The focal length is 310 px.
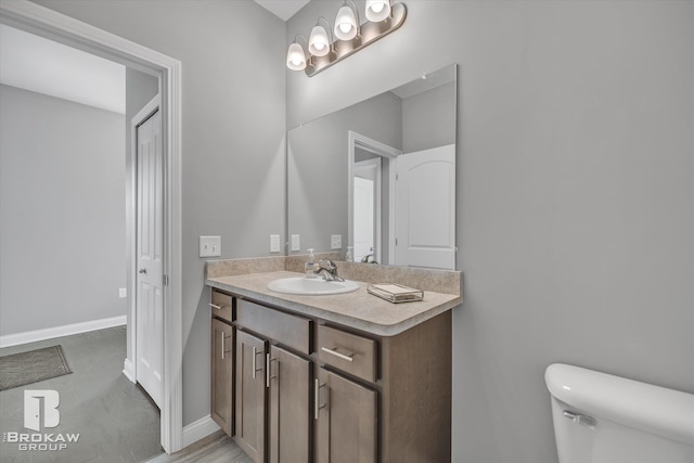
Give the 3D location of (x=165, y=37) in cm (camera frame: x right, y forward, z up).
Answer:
(-93, 161, 100)

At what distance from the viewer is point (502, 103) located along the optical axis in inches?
47.1

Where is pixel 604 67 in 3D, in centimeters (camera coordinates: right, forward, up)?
(81, 99, 52)

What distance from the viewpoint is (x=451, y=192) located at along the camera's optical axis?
4.41ft

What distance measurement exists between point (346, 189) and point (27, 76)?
3.36 m

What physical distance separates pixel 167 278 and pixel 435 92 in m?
1.61

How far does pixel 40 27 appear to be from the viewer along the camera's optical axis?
127 centimetres

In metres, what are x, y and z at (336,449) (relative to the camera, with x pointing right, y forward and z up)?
(-0.04, 1.08, -0.75)

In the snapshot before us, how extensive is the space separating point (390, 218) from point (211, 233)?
101 cm

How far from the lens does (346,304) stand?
118cm

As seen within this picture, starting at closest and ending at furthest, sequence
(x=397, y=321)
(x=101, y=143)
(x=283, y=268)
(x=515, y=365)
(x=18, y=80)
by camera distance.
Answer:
(x=397, y=321) → (x=515, y=365) → (x=283, y=268) → (x=18, y=80) → (x=101, y=143)

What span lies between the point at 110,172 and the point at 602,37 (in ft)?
14.8

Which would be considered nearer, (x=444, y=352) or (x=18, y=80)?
(x=444, y=352)

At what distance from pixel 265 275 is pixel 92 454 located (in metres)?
1.22

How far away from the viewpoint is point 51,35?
1315 mm

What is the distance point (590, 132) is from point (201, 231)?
1778mm

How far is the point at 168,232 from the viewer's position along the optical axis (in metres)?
1.64

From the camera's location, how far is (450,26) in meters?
1.34

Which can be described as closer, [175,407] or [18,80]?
[175,407]

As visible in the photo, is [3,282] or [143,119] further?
[3,282]

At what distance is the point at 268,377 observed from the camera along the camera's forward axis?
136 cm

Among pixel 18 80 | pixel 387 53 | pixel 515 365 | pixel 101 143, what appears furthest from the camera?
pixel 101 143

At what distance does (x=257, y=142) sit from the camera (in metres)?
2.01
